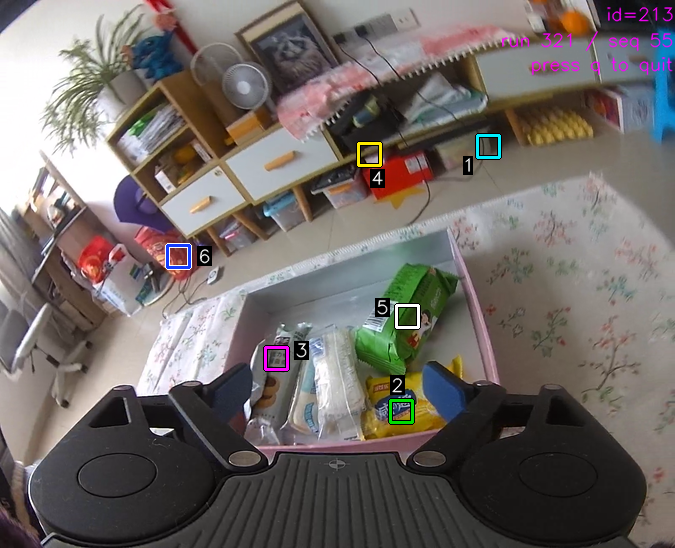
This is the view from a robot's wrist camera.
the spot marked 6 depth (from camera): 140.2 centimeters
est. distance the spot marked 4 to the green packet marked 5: 91.1 centimeters
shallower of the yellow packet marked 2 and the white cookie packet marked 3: the yellow packet
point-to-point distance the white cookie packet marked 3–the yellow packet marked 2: 13.6 centimeters
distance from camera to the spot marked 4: 101.2 centimeters
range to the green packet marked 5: 24.7 centimeters
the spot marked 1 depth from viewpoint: 92.0 centimeters
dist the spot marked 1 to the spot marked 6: 143.0 centimeters
